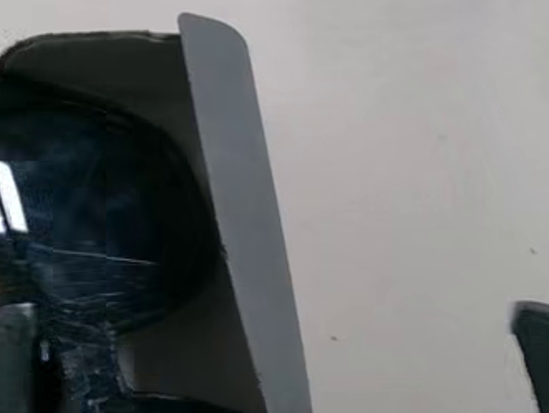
Input: For this image, determine the depth of pixel <417, 166>. Use millimeters. Roughly is fine. Use a full sentence.
Output: The scene depth at pixel <417, 166> is 162 mm.
Input: Does pixel <181, 53> or pixel <410, 111> sit farther from the camera? Use a full sentence.
Output: Between pixel <181, 53> and pixel <410, 111>, the object deeper in the scene is pixel <410, 111>.
Input: How much more distant from the viewpoint is pixel <334, 7> than pixel <314, 322>, in millimeters? Roughly is fine. Use a full sentence.
Output: From the viewpoint, pixel <334, 7> is farther than pixel <314, 322> by approximately 46 mm.
Input: How far back from the lens is pixel <393, 310>, in millimeters? Roughly is fine. Use a full sentence.
Output: The camera's distance to pixel <393, 310> comes out to 142 mm.
Input: What's the camera depth reading for pixel <62, 216>, in millimeters? Roughly is fine. Use a full sentence.
Output: The image puts pixel <62, 216> at a depth of 117 mm.
Input: distance pixel <417, 166> and pixel <410, 111>
Use millimeters. Roughly is fine. Tell me briefly.
Output: Straight-line distance, pixel <417, 166> to pixel <410, 111>: 16 mm.
Input: How far apart are pixel <393, 310> and pixel <334, 7> in real space, point to point, in millimeters? Roughly is fine. Use a full sentence.
Output: The real-world distance between pixel <393, 310> and pixel <334, 7> is approximately 87 mm.
Input: What is the Euclidean distance between pixel <181, 53> and pixel <62, 216>, in millimeters? Roughly is fine. Tell me briefly.
Output: Straight-line distance, pixel <181, 53> to pixel <62, 216>: 43 mm.
